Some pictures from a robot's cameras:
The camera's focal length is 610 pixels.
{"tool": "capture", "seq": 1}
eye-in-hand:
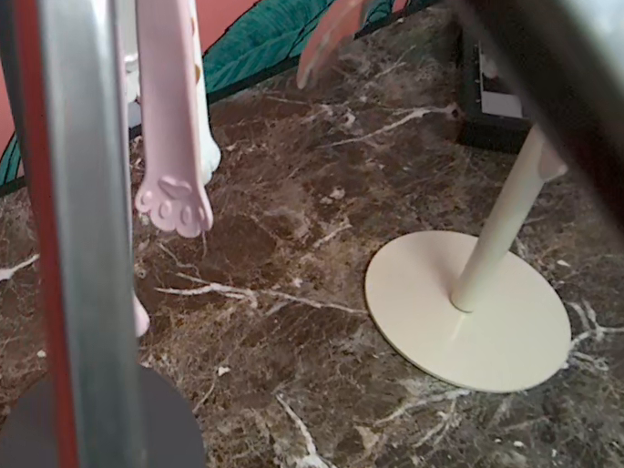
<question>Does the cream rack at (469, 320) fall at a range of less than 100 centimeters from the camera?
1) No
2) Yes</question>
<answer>2)</answer>
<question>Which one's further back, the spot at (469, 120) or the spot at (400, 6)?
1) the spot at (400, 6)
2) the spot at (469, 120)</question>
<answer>1)</answer>
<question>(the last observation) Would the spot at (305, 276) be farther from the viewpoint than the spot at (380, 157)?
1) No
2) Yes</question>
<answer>1)</answer>
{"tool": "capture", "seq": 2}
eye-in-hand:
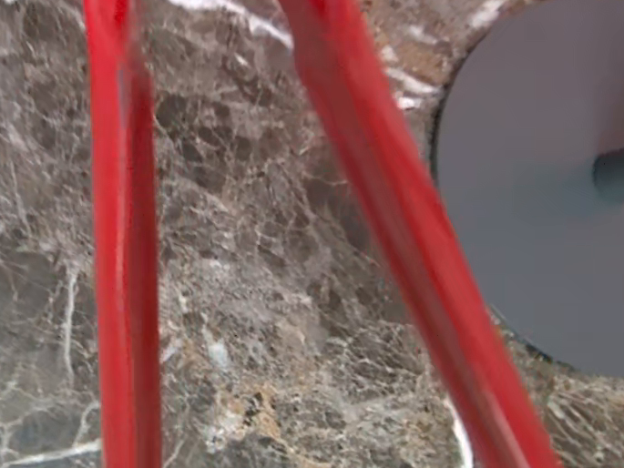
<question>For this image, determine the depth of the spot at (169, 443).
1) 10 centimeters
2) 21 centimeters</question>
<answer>2)</answer>
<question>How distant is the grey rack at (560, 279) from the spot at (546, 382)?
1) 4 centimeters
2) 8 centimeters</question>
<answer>1)</answer>
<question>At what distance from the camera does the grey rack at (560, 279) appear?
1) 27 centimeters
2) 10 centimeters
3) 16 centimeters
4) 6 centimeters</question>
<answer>1)</answer>
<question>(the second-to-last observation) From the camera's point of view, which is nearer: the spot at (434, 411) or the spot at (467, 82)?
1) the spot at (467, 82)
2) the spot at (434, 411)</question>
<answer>2)</answer>
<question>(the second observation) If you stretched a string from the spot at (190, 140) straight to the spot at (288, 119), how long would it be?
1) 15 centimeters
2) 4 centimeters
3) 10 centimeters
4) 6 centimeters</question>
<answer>2)</answer>
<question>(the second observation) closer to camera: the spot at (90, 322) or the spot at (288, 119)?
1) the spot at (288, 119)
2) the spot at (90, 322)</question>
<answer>2)</answer>
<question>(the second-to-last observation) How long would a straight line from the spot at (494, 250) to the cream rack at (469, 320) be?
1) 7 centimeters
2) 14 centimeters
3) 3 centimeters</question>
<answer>1)</answer>
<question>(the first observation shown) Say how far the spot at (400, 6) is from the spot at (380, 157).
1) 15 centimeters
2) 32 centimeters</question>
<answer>2)</answer>
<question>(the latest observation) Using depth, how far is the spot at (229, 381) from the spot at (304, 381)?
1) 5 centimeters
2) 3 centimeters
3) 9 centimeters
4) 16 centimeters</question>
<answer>2)</answer>
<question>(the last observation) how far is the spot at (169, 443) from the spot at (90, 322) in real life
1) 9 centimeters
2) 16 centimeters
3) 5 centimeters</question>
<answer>3)</answer>
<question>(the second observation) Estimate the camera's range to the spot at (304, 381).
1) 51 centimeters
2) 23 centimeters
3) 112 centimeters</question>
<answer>2)</answer>
